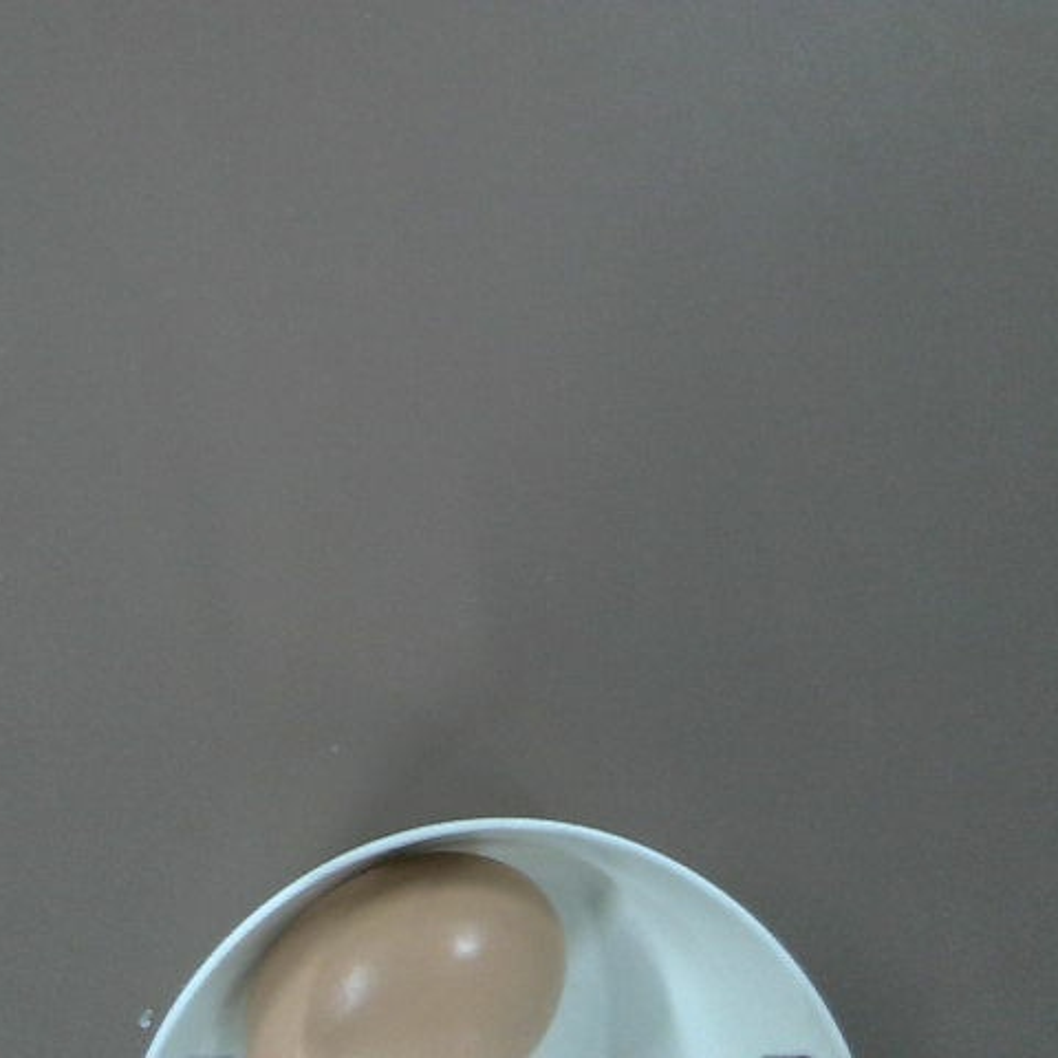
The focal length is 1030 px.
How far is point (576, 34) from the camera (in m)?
0.232
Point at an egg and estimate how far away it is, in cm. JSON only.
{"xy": [430, 957], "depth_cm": 17.5}
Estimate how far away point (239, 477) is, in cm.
21.7
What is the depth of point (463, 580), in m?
0.217
